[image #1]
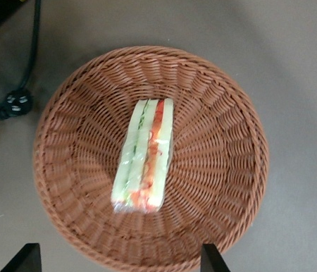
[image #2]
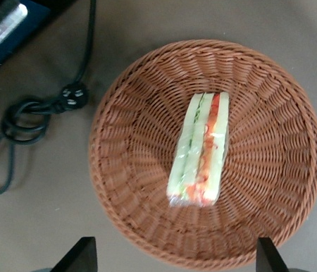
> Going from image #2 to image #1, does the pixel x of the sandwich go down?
yes
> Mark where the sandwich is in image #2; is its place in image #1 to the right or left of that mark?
left
